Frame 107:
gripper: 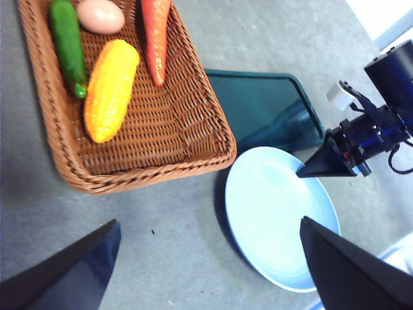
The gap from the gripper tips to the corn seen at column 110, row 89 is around 240 millimetres.
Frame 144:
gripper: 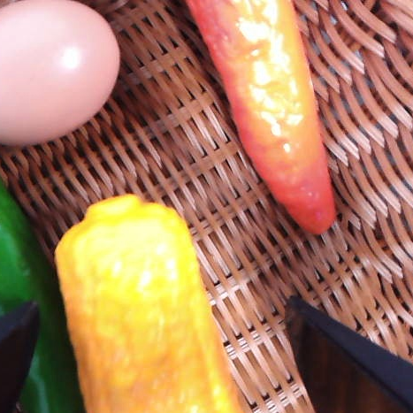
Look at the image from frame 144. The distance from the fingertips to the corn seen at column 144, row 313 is 19 millimetres.
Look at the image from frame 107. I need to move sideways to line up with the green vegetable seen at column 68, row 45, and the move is 165 millimetres left.
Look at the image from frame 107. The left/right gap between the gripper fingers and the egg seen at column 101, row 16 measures 141 millimetres left.
